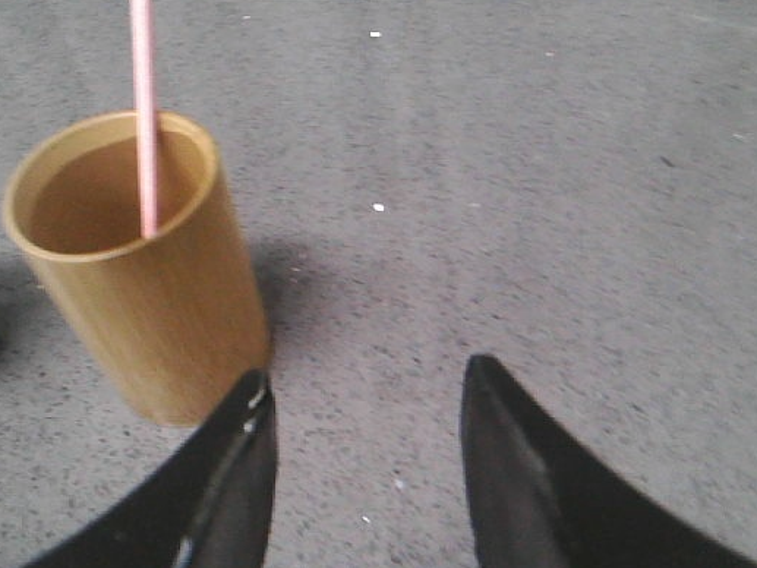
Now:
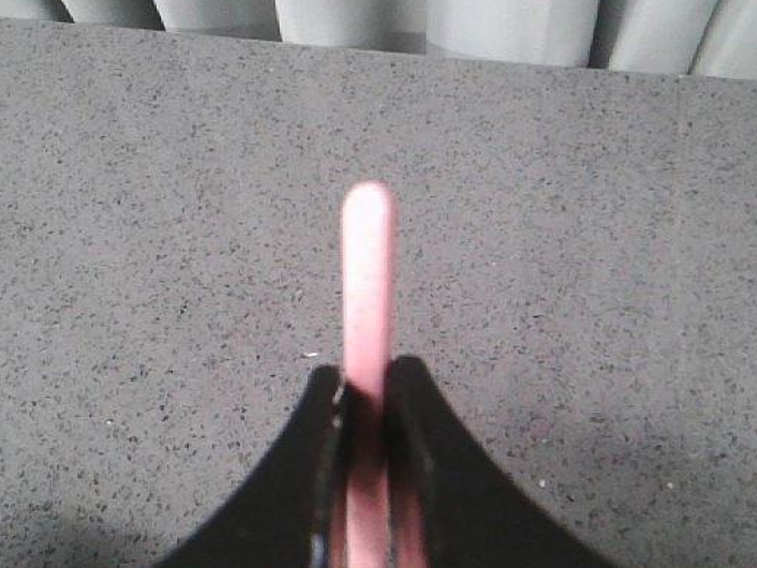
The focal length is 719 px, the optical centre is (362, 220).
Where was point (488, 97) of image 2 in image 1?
[284, 17]
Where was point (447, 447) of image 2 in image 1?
on the gripper
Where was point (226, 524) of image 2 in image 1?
on the gripper
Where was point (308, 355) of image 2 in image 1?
hidden
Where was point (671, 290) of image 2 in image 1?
[395, 104]
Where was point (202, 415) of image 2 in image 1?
hidden
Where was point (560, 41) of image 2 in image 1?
out of view
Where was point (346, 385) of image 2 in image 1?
on the gripper
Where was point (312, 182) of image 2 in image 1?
[160, 73]
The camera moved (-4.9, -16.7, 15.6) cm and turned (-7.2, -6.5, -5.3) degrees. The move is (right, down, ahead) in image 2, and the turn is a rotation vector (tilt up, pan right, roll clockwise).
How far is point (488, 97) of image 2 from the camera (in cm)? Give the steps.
Same point in image 1: (284, 17)
Lens distortion: small
Without the rotation = (284, 17) rotated by (7.2, 6.5, 5.3) degrees = (388, -86)
Shift in y = -86 − 97 = -183 px
Pixels from centre = -86 − 220 = -306 px
Depth = (focal length × move down − pixels from centre × move ahead) ÷ shift = (719 × (-16.7) − (-306) × 15.6) ÷ (-183) = (-12007.3 − (-4773.6)) ÷ (-183) = -7233.7 ÷ (-183) = 39.5 cm
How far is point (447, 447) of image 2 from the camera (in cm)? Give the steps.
Same point in image 1: it moves with the camera, so can't triangulate
Depth ≈ 8.5 cm
